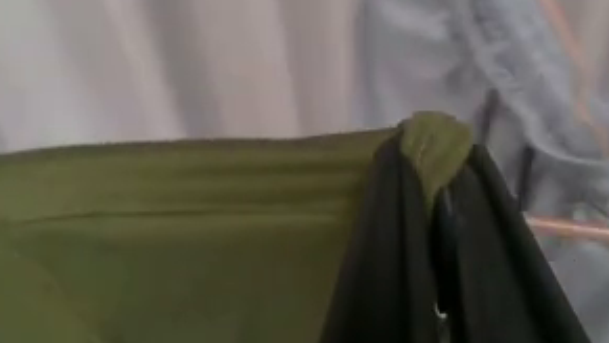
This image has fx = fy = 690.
From the camera's viewpoint, the farther of the surface at <528, 164> and the surface at <5, 80> is the surface at <5, 80>.
The actual distance between the surface at <327, 82> and the surface at <227, 80> is close to 0.21 m.
In this image, the depth of the surface at <199, 109> is roughly 1.43 m.
The distance from the camera to the surface at <227, 80> is 1.39 m.
The surface at <327, 82> is at a depth of 1.45 m.
